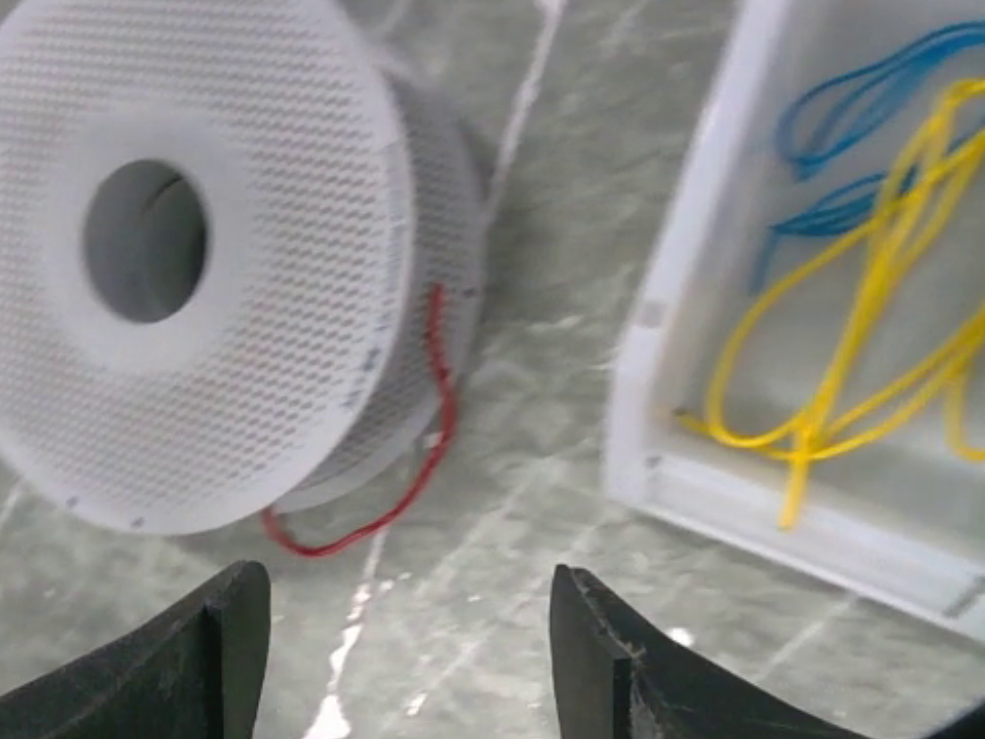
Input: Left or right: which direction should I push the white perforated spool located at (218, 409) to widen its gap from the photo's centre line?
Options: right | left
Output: left
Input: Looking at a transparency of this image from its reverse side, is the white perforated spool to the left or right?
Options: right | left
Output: right
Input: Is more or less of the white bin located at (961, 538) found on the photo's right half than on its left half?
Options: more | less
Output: more
